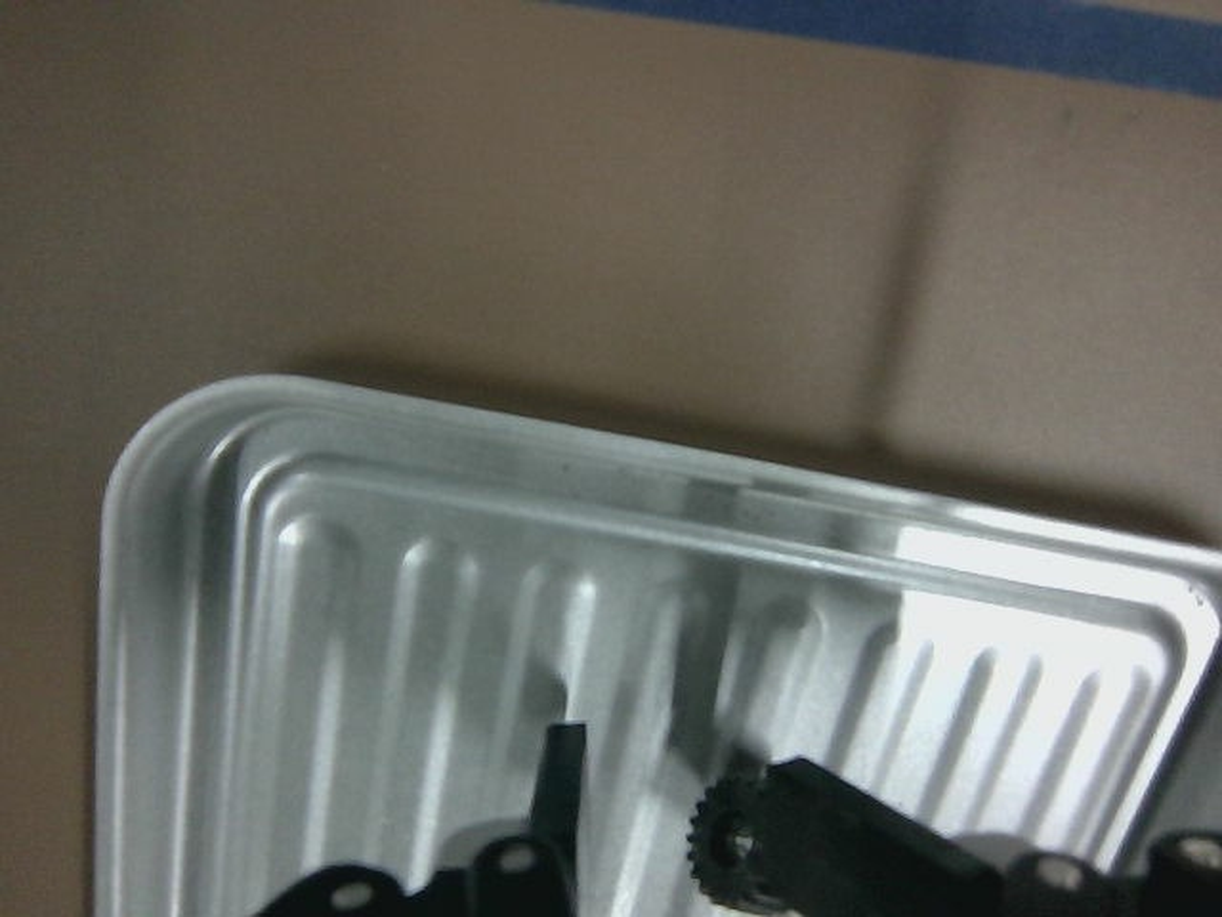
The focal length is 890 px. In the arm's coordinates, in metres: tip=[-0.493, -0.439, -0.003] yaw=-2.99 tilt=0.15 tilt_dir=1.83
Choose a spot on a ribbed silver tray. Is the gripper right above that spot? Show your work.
Ribbed silver tray: at (363, 587)
Spot straight below the gripper: (680, 778)
Gap right in the image ≈ -0.053 m
Gap up in the image ≈ 0.039 m
Image right, in the arm's axes = (cos(yaw), sin(yaw)) = (cos(-2.99), sin(-2.99)) = (-0.989, -0.151)
Image up, in the arm's axes = (-sin(yaw), cos(yaw)) = (0.151, -0.989)
Move = gap right × image right + gap up × image up = -0.053 × (-0.989, -0.151) + 0.039 × (0.151, -0.989) = (0.058, -0.031) m
Target = tip + move = (-0.493, -0.439) + (0.058, -0.031) = (-0.435, -0.470) m
Distance to move = √(0.058² + (-0.031)²) = 0.066 m
Lined up (within 0.02 m)? 0.066 ≥ 0.02, so no
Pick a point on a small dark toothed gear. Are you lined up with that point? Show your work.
Small dark toothed gear: at (718, 841)
Spot straight below the gripper: (680, 778)
Gap right in the image ≈ 0.007 m
Gap up in the image ≈ -0.009 m
Image right, in the arm's axes = (cos(yaw), sin(yaw)) = (cos(-2.99), sin(-2.99)) = (-0.989, -0.151)
Image up, in the arm's axes = (-sin(yaw), cos(yaw)) = (0.151, -0.989)
Move = gap right × image right + gap up × image up = 0.007 × (-0.989, -0.151) + (-0.009) × (0.151, -0.989) = (-0.008, 0.008) m
Target = tip + move = (-0.493, -0.439) + (-0.008, 0.008) = (-0.501, -0.431) m
Distance to move = √((-0.008)² + 0.008²) = 0.011 m
Lined up (within 0.02 m)? 0.011 < 0.02, so yes
